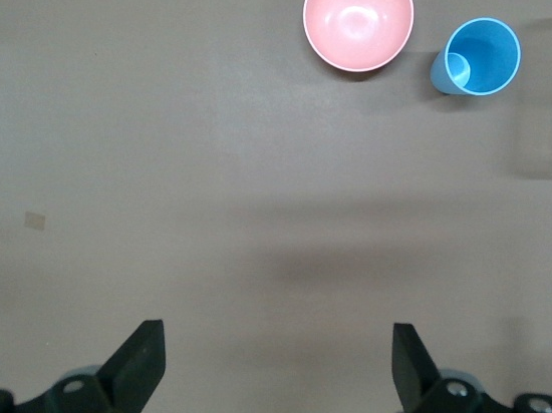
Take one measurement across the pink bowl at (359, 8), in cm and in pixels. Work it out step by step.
Actual size ≈ 13.6 cm
Edges: (303, 14), (412, 14)
Apparent size = 412 − 303 = 109 px
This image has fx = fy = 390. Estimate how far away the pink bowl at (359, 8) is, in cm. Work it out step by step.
Depth = focal length × actual size / apparent size = 390 × 13.6 / 109 = 48.7 cm
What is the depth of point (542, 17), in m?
0.520
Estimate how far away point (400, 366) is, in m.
0.133
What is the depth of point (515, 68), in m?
0.426
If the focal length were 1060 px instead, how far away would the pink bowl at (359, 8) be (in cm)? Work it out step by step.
Depth = focal length × actual size / apparent size = 1060 × 13.6 / 109 = 132.3 cm
